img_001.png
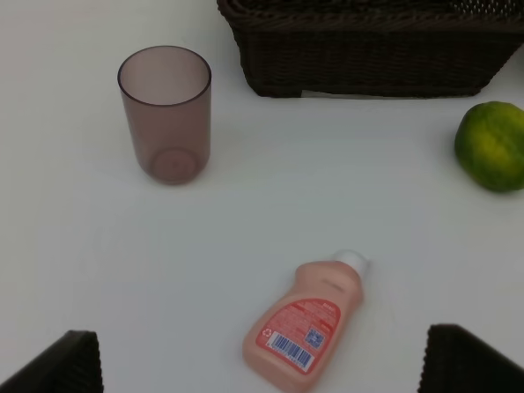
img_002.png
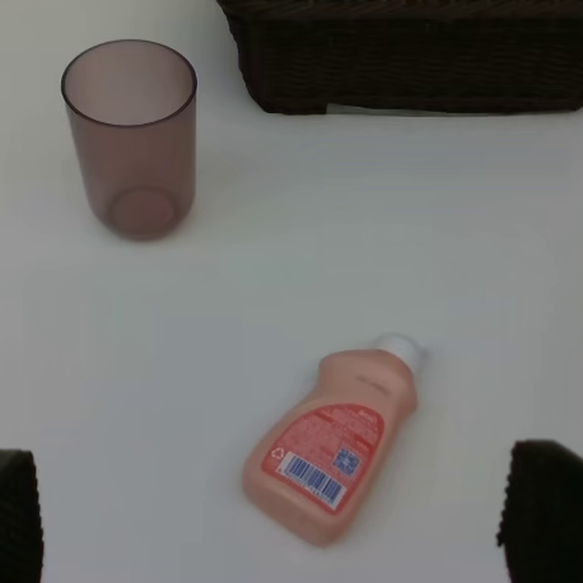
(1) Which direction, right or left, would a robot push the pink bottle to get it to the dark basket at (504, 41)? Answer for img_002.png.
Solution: Right.
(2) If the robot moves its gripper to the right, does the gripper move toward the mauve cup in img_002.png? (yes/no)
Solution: No.
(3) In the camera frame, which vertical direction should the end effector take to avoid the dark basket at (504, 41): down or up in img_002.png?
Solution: Down.
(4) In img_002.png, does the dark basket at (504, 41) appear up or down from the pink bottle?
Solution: Up.
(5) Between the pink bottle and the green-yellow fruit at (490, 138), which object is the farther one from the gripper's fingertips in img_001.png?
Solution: The green-yellow fruit.
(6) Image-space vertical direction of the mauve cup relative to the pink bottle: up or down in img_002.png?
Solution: Up.
